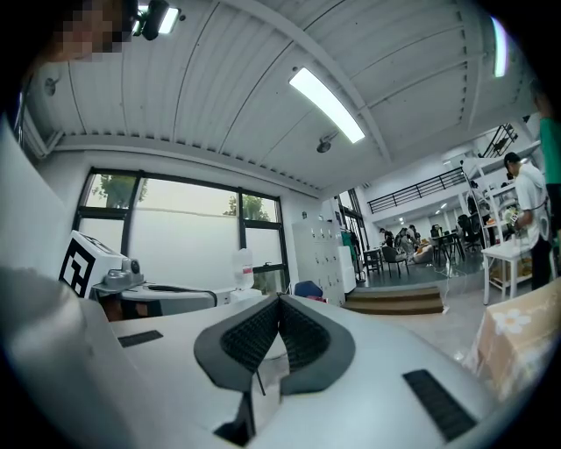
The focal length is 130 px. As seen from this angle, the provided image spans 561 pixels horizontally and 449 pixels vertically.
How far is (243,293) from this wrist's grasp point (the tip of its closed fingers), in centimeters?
150.7

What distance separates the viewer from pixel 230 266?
6.514 ft

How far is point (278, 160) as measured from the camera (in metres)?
2.17

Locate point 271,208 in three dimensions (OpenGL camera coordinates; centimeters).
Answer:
(-20.4, 43.1, -281.2)

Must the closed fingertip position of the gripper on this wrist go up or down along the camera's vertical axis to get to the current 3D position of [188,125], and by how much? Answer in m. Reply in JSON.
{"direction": "up", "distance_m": 1.339}

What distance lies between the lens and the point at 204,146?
1.60 m

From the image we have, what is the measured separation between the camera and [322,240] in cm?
233.8

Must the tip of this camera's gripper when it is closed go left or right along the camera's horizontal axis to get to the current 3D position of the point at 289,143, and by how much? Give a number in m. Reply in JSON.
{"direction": "right", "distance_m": 0.143}

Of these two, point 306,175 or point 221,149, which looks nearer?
point 221,149

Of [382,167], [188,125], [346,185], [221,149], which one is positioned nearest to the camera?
[188,125]

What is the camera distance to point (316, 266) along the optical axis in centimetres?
208.5

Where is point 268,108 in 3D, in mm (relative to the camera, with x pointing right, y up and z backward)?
(-142, 1408, -1236)

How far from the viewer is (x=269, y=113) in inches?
51.36

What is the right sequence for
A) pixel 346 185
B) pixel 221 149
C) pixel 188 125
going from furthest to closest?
pixel 346 185
pixel 221 149
pixel 188 125

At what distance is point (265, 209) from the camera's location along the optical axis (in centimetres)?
270.1

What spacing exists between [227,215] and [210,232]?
0.42 meters

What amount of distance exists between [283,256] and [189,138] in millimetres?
2517

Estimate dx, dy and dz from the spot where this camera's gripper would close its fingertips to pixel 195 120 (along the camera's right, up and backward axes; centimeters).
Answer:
(-102.4, 136.4, -107.2)

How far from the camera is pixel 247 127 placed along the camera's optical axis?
146.0cm

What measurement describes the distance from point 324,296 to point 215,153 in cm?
289.2

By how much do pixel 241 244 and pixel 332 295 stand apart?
73.00 inches

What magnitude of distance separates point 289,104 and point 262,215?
1.90 m

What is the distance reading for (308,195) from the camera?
320.9 centimetres

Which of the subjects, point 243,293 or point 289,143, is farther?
point 289,143

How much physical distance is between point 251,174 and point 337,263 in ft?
7.67

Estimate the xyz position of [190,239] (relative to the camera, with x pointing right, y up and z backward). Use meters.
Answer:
(-1.311, -0.166, -1.709)

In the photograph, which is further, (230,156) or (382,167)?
(382,167)
